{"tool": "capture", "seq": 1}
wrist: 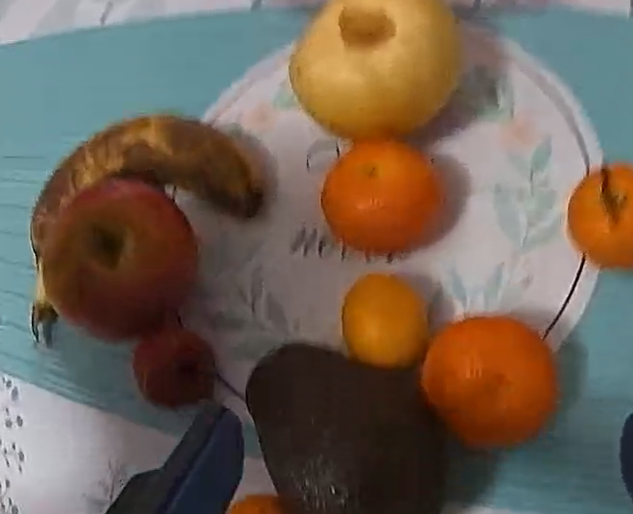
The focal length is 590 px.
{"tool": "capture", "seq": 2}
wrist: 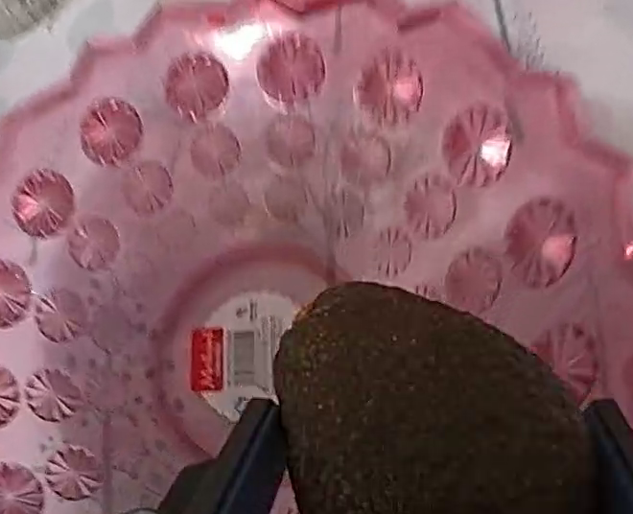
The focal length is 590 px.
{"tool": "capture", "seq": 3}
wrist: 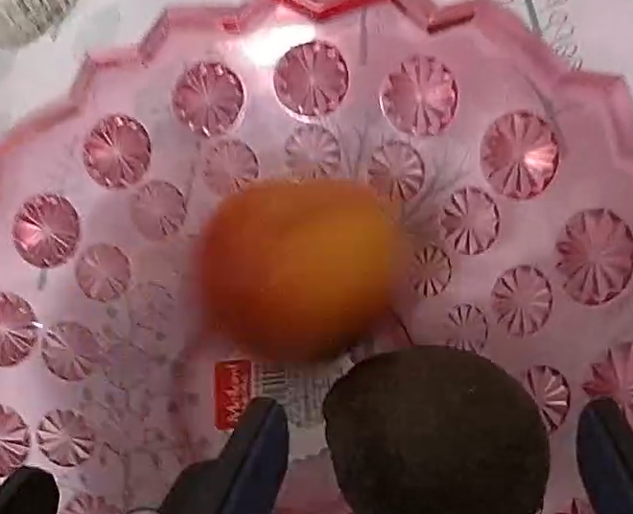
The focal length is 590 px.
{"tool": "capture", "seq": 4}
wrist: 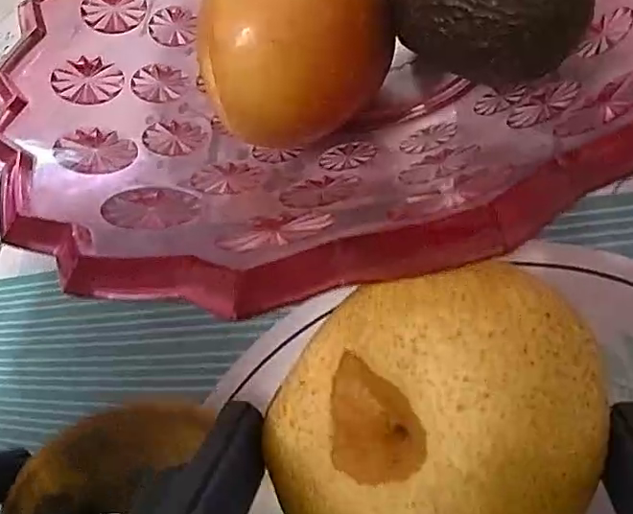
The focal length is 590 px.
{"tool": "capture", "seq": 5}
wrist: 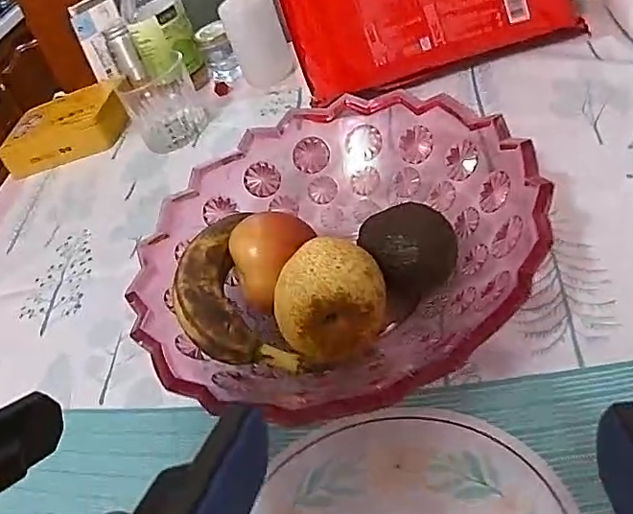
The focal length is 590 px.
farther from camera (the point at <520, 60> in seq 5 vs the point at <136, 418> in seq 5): The point at <520, 60> in seq 5
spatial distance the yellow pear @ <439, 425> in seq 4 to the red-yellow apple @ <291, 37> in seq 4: 10.2cm
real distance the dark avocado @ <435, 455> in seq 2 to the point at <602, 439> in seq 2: 3.0cm
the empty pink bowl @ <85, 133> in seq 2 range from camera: 24.2cm
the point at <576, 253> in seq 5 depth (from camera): 36.6cm
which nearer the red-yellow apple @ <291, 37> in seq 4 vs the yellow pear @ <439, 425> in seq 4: The yellow pear
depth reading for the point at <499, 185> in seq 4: 9.7cm
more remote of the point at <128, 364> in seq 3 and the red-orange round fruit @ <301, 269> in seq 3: The point at <128, 364> in seq 3
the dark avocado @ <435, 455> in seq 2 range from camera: 8.3cm
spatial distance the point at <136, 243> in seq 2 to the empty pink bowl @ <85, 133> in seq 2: 5.3cm
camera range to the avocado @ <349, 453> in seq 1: 16.3cm
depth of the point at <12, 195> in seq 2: 23.2cm
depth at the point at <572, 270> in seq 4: 15.0cm
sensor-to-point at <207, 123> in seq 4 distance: 20.7cm
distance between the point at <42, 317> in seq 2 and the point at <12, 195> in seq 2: 5.3cm
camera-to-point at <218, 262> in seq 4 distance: 11.1cm
